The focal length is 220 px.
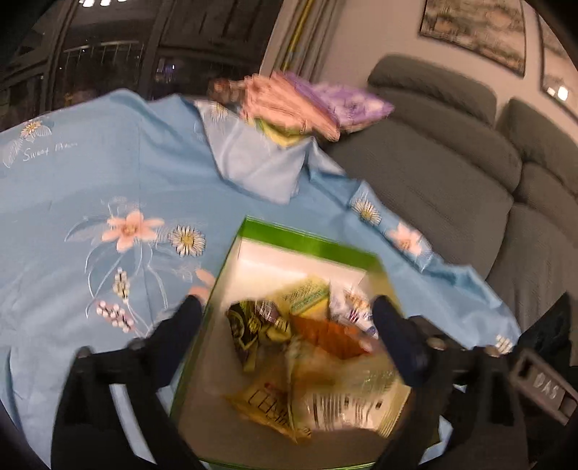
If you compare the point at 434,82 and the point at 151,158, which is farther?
the point at 434,82

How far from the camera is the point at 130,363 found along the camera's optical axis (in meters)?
0.053

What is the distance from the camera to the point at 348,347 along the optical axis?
16.9 centimetres

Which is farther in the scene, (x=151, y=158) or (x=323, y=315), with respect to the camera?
(x=151, y=158)

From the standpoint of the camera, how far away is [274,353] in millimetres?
173

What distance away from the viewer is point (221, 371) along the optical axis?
164mm

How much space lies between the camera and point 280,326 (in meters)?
0.185

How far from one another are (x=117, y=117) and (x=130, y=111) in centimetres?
3.6

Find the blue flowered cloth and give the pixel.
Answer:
(90, 181)

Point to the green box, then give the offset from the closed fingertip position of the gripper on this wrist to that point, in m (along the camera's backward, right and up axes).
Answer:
(307, 240), offset (-0.164, 0.024, 0.029)

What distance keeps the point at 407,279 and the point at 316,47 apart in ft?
4.068

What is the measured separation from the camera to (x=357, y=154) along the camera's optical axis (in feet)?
1.964

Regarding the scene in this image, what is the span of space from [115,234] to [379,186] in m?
0.591

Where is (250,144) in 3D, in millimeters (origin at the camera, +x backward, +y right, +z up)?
(-513, -98, 228)

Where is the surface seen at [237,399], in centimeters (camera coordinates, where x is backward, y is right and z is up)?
(-13.9, -4.1, -13.0)

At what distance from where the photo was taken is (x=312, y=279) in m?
0.299

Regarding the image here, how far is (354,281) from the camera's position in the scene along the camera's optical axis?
32.4 centimetres

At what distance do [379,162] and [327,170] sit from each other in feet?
0.537

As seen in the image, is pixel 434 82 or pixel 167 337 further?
pixel 434 82
